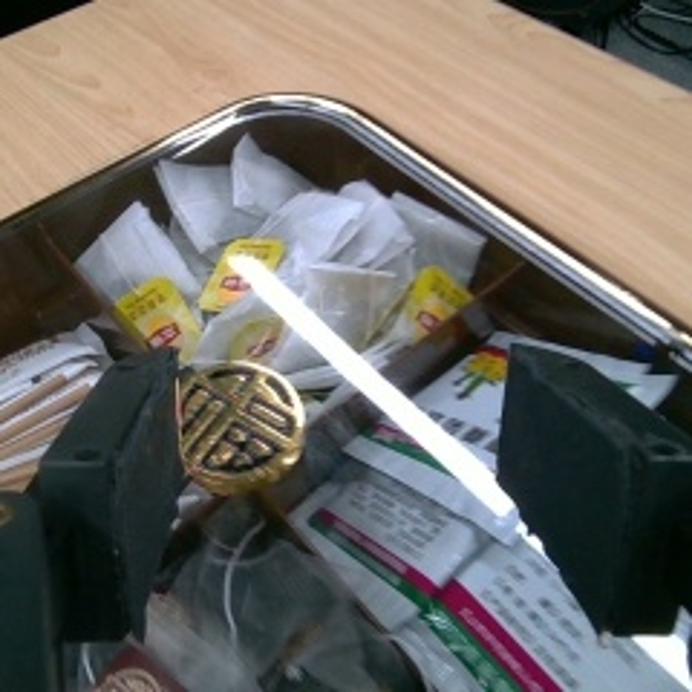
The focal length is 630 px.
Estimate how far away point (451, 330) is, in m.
0.213
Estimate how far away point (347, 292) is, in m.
0.211
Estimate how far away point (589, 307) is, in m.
0.205
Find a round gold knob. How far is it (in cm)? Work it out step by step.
Location: (240, 428)
Edges: (238, 361), (245, 490)
Size in pixels = √((245 − 238)² + (490 − 361)²) = 129 px
Actual size ≈ 3.3 cm
Depth = focal length × actual size / size in pixels = 630 × 3.3 / 129 = 16.1 cm
